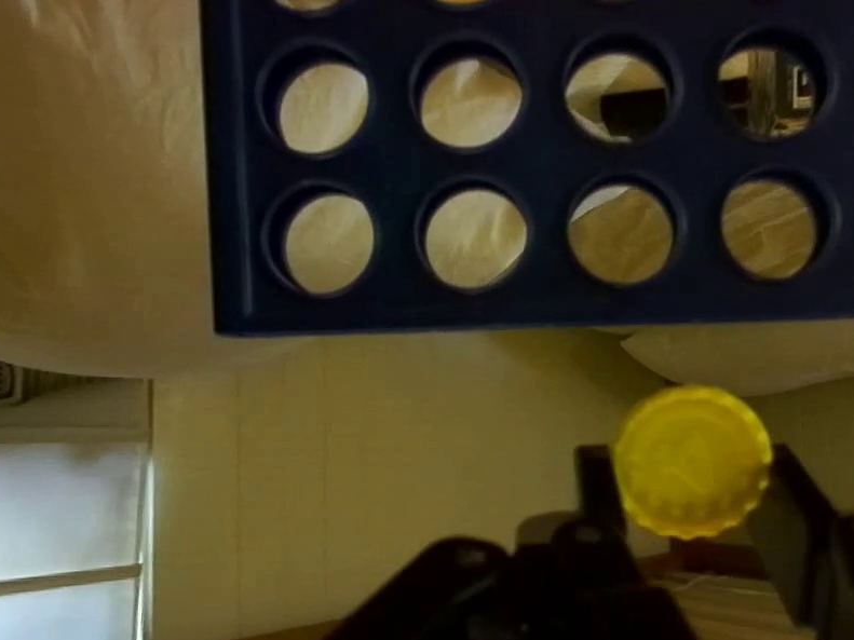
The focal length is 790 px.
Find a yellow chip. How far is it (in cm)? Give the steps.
Location: (692, 451)
Edge pixels: (682, 386), (703, 535)
Size in the image = √((703 − 682)² + (535 − 386)²) = 150 px
Physical size ≈ 3.0 cm
Distance from the camera = focal length × physical size ÷ size in the image = 790 × 3.0 ÷ 150 = 15.8 cm
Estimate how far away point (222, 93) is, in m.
0.18
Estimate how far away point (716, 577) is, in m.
1.85
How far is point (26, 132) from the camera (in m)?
0.40
